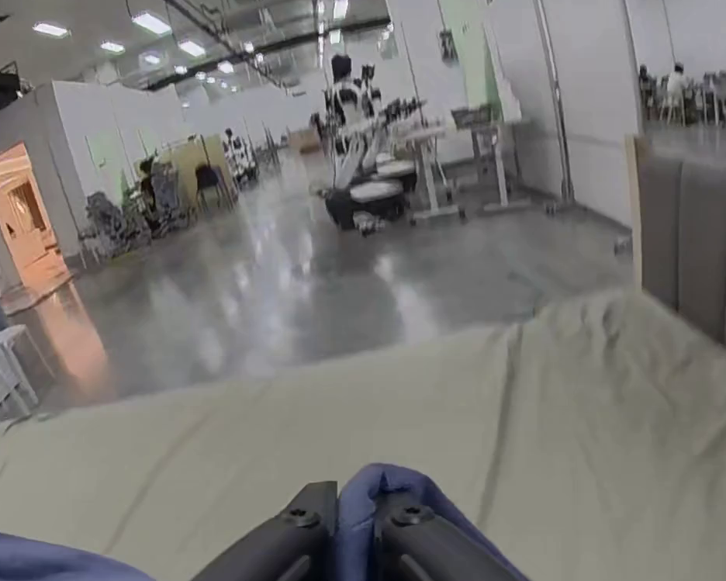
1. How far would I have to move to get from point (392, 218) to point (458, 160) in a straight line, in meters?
1.907 m
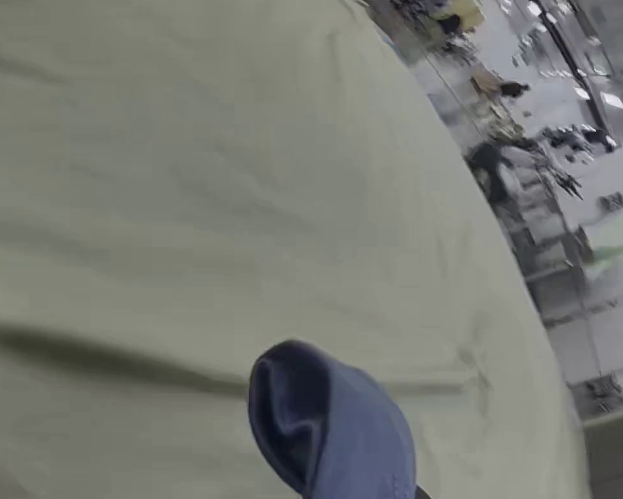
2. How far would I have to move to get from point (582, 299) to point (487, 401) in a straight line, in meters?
3.940 m
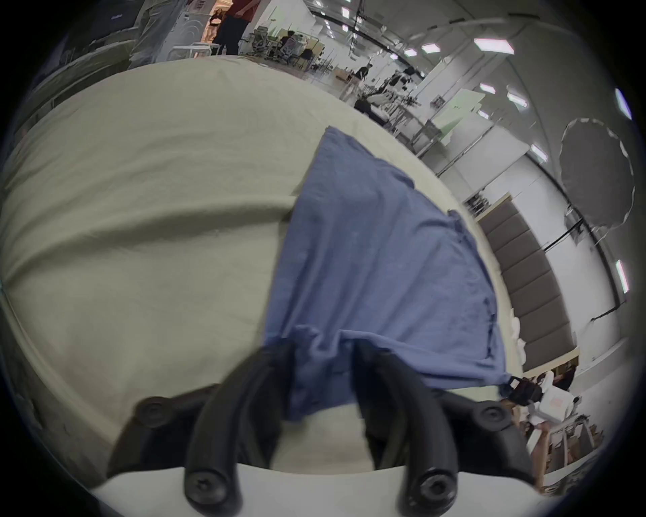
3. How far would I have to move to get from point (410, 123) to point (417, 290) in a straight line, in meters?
5.336 m
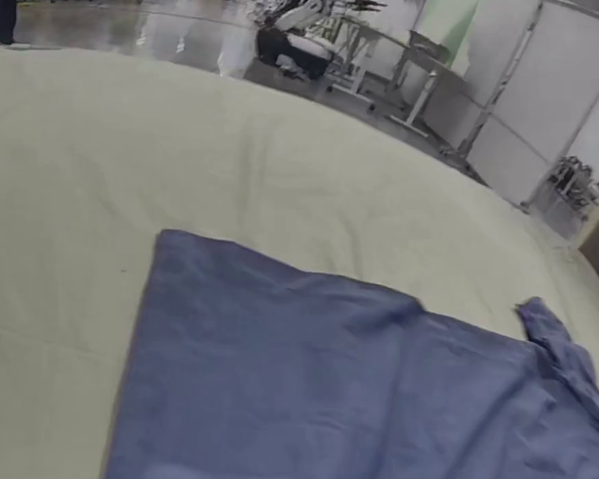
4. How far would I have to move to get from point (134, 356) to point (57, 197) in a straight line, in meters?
0.183 m
